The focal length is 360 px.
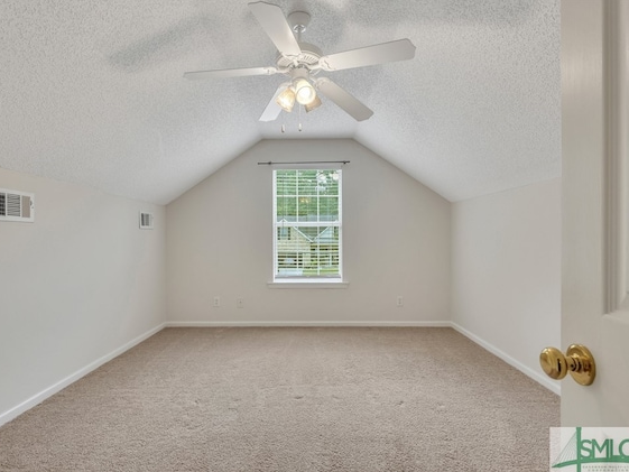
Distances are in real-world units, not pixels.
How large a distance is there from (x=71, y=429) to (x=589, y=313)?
2.60m

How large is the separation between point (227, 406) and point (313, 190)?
9.65 ft

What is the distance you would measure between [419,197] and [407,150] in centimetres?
98

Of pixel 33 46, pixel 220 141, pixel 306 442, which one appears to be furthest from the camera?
pixel 220 141

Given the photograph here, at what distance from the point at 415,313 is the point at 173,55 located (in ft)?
12.6

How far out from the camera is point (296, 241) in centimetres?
469

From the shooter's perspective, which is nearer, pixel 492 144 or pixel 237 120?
pixel 492 144

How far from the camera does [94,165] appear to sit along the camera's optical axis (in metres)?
2.76

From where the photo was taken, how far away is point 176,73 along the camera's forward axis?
2282mm

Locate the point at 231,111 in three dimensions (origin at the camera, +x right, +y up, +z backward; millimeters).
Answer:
(-742, 1110, -3167)

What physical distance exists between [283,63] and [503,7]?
3.45 feet

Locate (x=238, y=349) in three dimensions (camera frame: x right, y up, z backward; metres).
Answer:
(-0.78, -1.16, -3.63)

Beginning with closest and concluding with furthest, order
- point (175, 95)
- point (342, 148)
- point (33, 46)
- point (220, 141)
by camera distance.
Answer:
point (33, 46) < point (175, 95) < point (220, 141) < point (342, 148)

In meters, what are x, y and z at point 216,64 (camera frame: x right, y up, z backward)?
(-0.66, 1.15, -2.38)

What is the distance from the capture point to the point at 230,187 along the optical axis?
14.9ft

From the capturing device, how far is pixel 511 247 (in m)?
3.23

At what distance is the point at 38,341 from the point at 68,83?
1740mm

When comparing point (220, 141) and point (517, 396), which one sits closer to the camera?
point (517, 396)

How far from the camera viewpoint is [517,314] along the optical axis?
3.16 meters

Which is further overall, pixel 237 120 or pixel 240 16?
pixel 237 120

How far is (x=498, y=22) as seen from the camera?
68.9 inches

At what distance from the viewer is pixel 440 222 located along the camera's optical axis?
15.0ft

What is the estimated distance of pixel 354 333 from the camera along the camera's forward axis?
4.24 m
